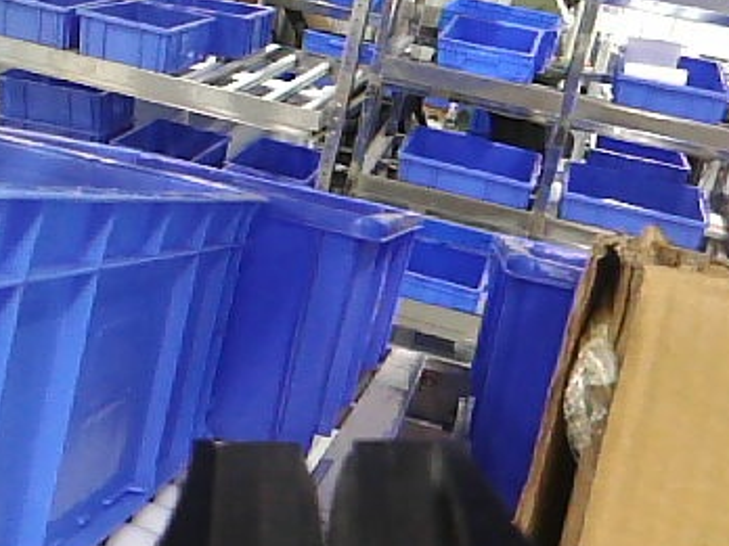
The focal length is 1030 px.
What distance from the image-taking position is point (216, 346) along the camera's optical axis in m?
0.587

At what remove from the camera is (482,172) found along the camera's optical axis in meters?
2.703

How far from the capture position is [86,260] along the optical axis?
36.9 centimetres

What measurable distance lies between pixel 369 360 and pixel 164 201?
19.97 inches

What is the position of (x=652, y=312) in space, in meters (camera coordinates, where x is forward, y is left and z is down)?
(0.331, -0.090, 0.012)

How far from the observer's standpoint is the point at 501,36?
2.739 m

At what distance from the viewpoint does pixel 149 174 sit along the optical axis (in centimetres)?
64.5

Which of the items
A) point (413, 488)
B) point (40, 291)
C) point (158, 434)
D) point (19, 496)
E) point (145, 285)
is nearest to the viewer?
point (413, 488)

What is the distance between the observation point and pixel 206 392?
591mm

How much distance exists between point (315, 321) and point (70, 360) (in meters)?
0.290

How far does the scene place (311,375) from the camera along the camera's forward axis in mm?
661

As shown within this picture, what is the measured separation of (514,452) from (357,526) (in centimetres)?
58.1

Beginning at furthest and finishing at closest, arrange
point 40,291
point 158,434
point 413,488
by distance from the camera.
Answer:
point 158,434
point 40,291
point 413,488

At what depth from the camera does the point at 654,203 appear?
2.692 m

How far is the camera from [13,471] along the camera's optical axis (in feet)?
1.181

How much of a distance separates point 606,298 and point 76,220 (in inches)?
7.06

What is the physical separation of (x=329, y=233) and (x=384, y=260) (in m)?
0.124

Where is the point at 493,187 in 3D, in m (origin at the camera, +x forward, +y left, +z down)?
(2.724, -0.340, -0.224)

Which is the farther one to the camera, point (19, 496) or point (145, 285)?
point (145, 285)

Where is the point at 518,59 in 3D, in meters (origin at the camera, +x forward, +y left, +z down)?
(2.669, -0.397, -0.548)

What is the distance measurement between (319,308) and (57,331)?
0.979ft

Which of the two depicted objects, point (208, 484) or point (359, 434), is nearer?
point (208, 484)

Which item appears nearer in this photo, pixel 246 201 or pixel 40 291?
pixel 40 291
